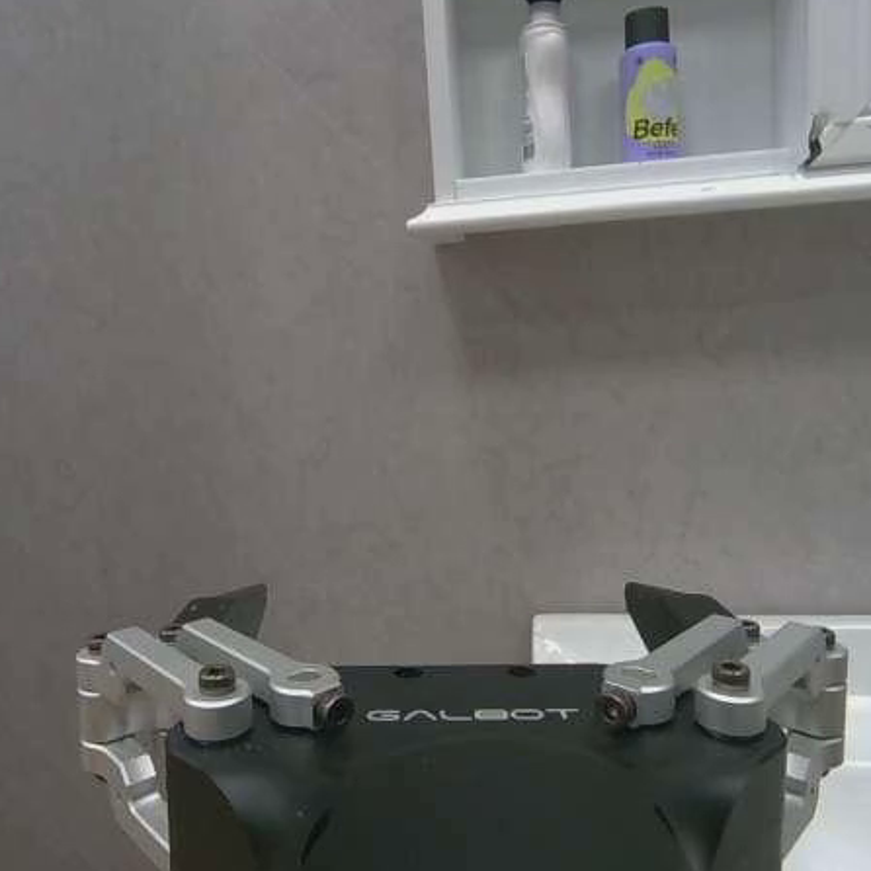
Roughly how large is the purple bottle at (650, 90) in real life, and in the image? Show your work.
Real span ≈ 11.6 cm
Endpoints: (648, 8), (653, 159)
Span in pixels = √((653 - 648)² + (159 - 8)²) = 151 px
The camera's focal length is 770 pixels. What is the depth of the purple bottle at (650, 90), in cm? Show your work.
Distance from the camera = focal length × real span / span in pixels = 770 × 11.6 / 151 = 59.2 cm
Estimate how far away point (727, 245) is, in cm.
68.5
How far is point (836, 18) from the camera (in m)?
0.538
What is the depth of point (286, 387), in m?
0.789
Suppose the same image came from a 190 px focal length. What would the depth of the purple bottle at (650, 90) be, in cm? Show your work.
Distance from the camera = focal length × real span / span in pixels = 190 × 11.6 / 151 = 14.6 cm
